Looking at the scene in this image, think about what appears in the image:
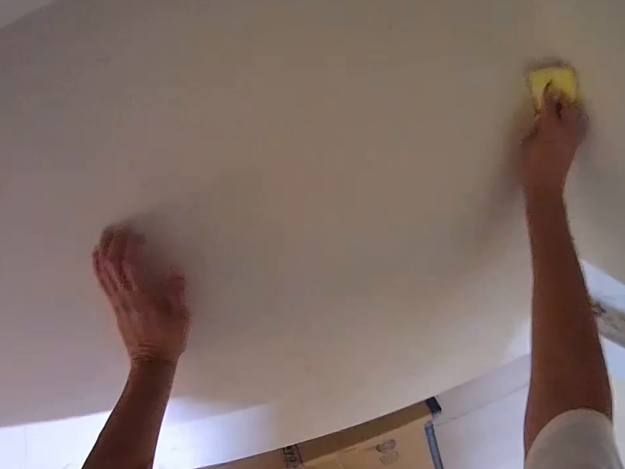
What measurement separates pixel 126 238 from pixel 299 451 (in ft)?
1.189

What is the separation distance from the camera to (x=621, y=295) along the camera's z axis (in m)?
0.407

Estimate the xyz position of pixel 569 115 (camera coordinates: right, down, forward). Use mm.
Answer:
(303, -145, 395)

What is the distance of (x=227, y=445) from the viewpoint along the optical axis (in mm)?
465

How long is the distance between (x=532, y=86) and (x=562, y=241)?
0.667 feet

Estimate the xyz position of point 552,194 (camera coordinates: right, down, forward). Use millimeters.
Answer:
(264, -45, 388)

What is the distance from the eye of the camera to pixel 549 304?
34.8cm

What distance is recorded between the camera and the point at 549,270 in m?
0.364

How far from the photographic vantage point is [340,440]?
1.653 feet

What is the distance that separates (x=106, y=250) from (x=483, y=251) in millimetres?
439

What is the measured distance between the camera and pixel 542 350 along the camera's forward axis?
33.1 centimetres

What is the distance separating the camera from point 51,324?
23.50 inches

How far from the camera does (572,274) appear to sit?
1.143 feet

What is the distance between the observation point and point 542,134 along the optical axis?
40.4 centimetres

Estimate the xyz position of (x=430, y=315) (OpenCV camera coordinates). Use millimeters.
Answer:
(149, 104, 493)
